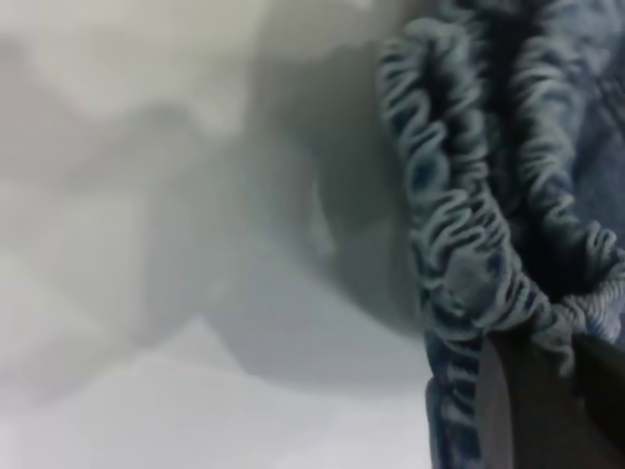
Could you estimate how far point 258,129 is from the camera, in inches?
6.4 inches.
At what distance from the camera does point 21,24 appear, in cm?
11.3 centimeters.
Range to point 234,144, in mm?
159 millimeters.
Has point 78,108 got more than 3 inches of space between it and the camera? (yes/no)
Yes.
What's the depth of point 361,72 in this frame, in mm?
184 millimeters.
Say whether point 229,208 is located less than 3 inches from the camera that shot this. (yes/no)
No.
